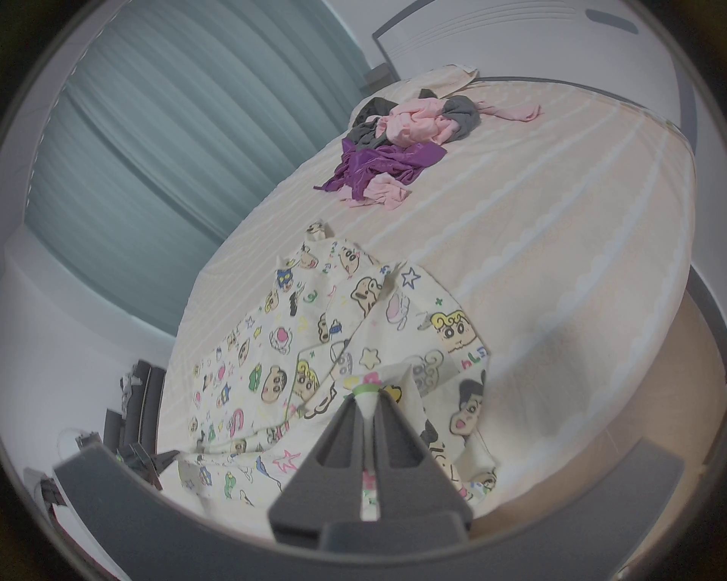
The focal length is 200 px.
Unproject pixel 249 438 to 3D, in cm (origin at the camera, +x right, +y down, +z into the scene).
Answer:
(-16.5, 21.5, 21.9)

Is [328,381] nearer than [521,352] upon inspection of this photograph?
No

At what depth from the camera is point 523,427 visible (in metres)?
0.101

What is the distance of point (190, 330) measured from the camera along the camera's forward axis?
661 mm

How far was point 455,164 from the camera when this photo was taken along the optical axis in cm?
29.2

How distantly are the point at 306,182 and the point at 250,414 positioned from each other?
0.775 meters

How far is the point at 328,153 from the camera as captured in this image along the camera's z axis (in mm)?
801

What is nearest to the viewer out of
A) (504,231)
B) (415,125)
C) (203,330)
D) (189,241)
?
(504,231)

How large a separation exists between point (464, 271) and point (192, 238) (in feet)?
6.325

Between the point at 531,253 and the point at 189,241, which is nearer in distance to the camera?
the point at 531,253

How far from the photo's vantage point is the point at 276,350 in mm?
281

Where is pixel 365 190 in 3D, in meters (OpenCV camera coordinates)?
(0.005, -0.175, 0.321)

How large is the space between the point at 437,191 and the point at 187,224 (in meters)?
1.832

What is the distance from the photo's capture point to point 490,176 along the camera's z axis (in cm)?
23.7

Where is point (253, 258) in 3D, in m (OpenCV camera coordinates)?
(-0.348, -0.104, 0.572)

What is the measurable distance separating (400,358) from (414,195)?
0.861ft

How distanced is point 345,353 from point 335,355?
0.016 m

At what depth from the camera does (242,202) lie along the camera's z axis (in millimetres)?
1294

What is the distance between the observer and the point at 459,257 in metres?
0.205

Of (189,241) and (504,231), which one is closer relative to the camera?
(504,231)

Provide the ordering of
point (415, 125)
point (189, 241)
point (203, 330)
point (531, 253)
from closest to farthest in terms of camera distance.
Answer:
point (531, 253), point (415, 125), point (203, 330), point (189, 241)

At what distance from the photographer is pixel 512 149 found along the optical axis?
238 mm

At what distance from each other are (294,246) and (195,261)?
65.28 inches
